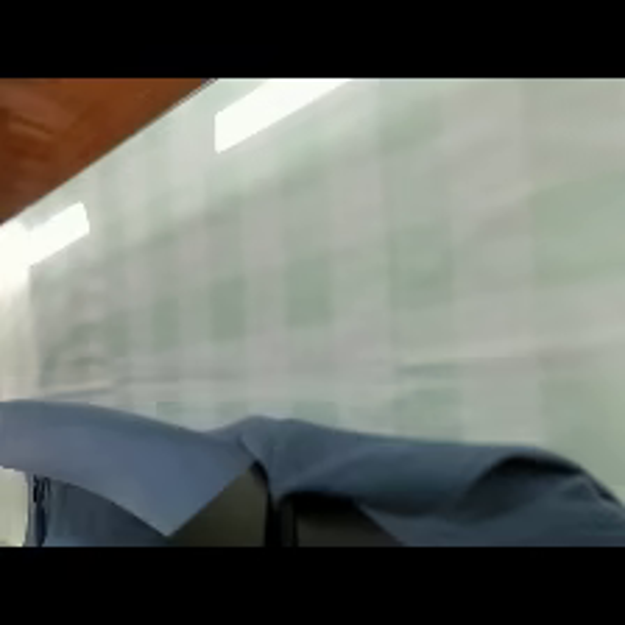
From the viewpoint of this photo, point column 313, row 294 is 380 millimeters away.
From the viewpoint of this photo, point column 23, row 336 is 736 millimeters away.
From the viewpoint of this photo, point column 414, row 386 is 324 millimeters away.
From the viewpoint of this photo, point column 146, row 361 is 526 millimeters away.
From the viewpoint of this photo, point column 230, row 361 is 441 millimeters away.
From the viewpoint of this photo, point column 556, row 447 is 269 millimeters away.
